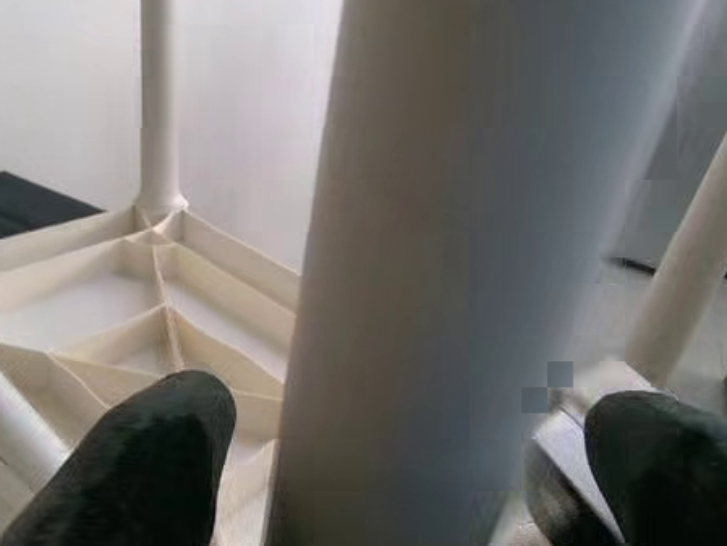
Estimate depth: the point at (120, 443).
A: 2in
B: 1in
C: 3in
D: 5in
C
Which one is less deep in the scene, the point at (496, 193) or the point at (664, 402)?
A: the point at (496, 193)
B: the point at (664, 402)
A
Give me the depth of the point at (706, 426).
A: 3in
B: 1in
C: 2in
A
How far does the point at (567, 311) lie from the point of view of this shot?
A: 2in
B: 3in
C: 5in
B
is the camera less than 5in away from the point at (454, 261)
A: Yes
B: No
A
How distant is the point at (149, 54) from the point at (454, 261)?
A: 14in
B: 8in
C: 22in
C
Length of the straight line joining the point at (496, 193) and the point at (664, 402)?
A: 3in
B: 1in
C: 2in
C
